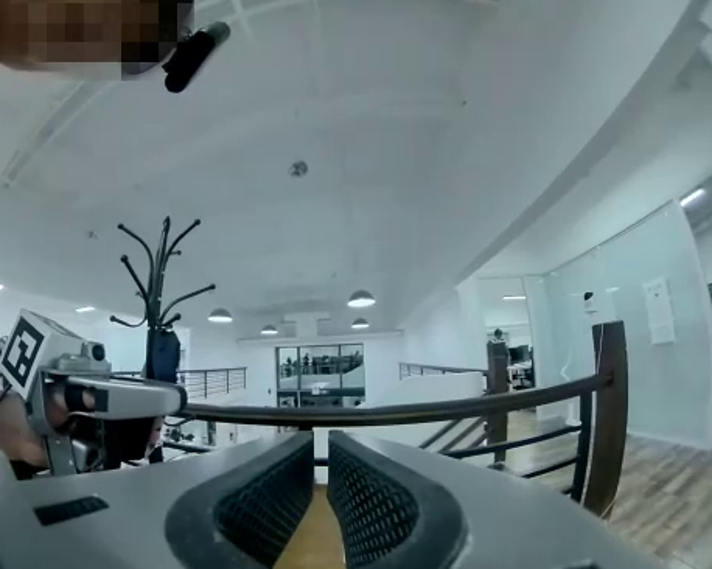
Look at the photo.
(1) Say the depth of the spot at pixel column 207, row 235. Answer in a sentence.
Solution: Along the camera's viewing axis, the spot at pixel column 207, row 235 is 3.81 m out.
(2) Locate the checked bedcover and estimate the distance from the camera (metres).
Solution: I can't find the checked bedcover in this picture.
(3) Is the coat stand set back farther from the camera than the spot at pixel column 254, row 422? Yes or no?
Solution: No
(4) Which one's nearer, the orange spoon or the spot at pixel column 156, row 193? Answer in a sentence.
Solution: This image doesn't seem to have an orange spoon in it.
